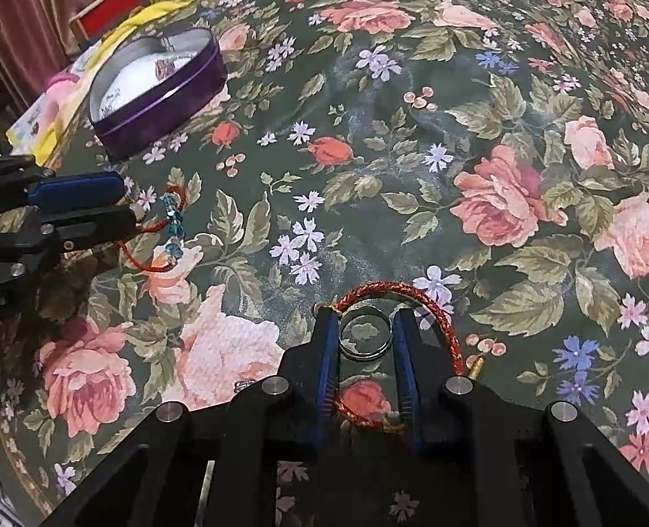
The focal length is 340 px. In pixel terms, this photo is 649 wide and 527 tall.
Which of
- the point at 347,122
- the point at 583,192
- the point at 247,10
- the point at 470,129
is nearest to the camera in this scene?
the point at 583,192

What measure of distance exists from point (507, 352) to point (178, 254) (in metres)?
0.144

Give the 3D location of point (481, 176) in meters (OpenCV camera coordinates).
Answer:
(0.077, -0.042, 0.153)

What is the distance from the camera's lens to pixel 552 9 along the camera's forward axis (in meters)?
0.339

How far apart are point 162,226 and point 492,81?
0.196 meters

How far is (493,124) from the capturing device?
6.06 inches

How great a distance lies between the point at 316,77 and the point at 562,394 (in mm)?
198

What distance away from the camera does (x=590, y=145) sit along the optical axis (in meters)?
0.136

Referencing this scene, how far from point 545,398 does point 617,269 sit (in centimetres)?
6.1

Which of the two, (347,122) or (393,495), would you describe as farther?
(347,122)

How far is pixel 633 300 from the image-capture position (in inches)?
3.37

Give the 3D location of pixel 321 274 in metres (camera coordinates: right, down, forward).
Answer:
(-0.001, 0.005, 0.146)

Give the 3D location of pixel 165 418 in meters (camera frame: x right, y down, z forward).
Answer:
(-0.037, 0.036, 0.068)

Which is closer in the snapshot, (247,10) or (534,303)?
(534,303)

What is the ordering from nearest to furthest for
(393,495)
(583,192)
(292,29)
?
(393,495) < (583,192) < (292,29)

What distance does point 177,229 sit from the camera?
0.526ft

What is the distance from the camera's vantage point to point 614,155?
133 mm

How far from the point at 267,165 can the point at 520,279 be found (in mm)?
131

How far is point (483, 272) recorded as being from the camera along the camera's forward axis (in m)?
0.129

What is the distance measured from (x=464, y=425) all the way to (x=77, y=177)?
20.5cm

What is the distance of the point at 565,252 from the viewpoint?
114 millimetres

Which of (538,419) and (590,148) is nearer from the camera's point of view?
(538,419)

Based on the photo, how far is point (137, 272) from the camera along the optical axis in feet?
0.498
